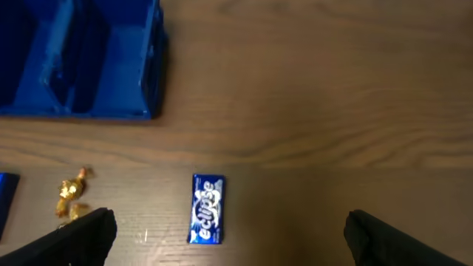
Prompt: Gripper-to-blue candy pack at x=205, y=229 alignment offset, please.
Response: 3.5 cm left, then 14.4 cm down

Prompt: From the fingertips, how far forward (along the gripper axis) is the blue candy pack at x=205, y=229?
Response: roughly 11.1 cm

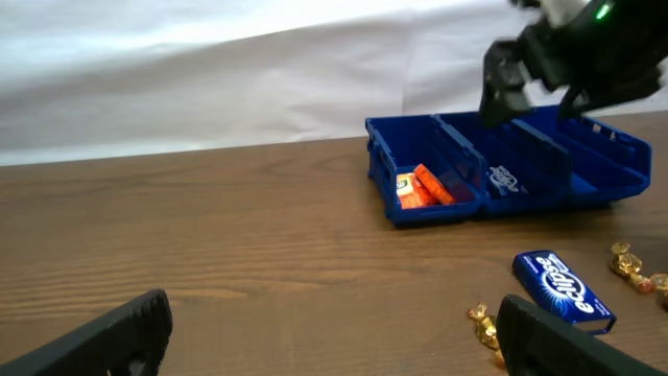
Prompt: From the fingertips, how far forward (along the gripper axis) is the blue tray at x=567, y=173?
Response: roughly 28.8 cm

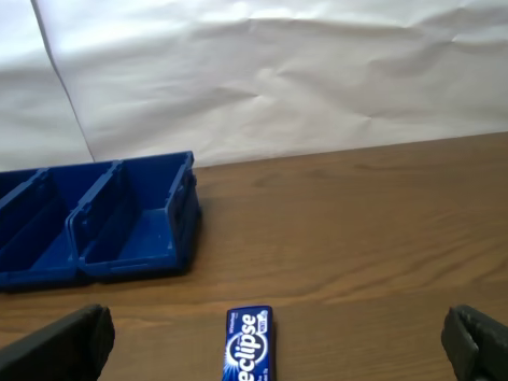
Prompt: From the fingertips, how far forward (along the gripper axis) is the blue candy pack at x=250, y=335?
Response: roughly 11.5 cm

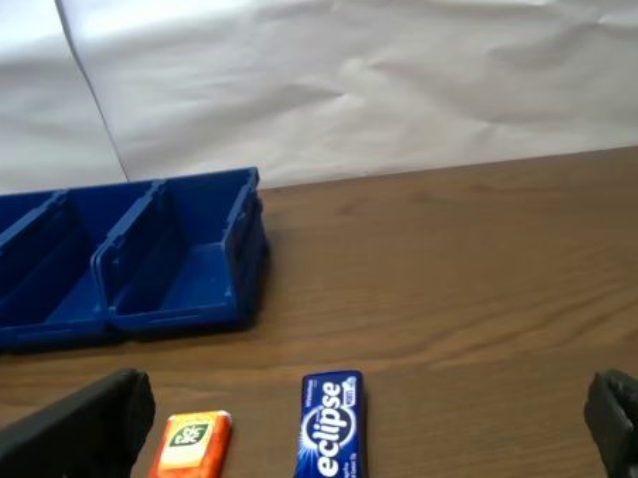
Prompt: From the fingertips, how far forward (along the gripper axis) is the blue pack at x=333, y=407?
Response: roughly 11.6 cm

